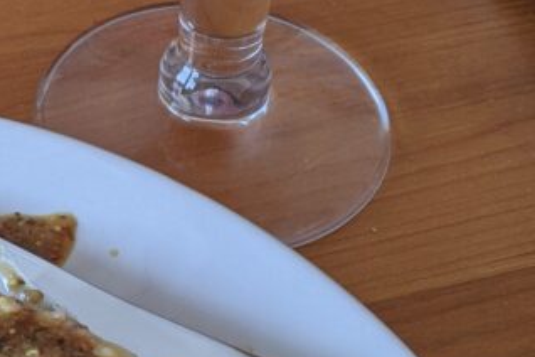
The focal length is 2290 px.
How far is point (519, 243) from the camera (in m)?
0.485
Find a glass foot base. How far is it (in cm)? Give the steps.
Location: (236, 157)
Opposite edges: (49, 74), (384, 164)
Size in pixels = √((384 − 49)² + (164 − 74)²) = 347 px
Real size ≈ 7.7 cm
Distance from the camera = focal length × real size / size in pixels = 2290 × 7.7 / 347 = 50.8 cm
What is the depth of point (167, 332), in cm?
44.3
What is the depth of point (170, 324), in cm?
44.4
